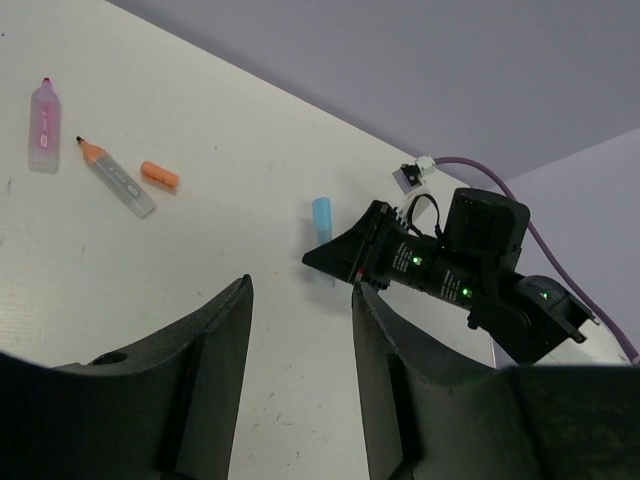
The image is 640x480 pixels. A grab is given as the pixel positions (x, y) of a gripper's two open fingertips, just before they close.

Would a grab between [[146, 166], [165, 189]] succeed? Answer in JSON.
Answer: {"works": false, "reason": "too_narrow"}

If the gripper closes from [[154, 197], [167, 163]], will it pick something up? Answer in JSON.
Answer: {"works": true}

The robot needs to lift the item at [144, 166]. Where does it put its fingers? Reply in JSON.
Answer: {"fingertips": [[130, 164], [179, 192]]}

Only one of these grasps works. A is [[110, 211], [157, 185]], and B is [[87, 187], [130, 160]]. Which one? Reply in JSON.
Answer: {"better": "B", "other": "blocked"}

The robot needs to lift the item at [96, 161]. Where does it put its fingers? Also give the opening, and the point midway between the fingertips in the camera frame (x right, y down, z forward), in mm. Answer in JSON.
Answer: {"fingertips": [[82, 190], [135, 157]], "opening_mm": 70, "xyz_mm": [-225, -75, 419]}

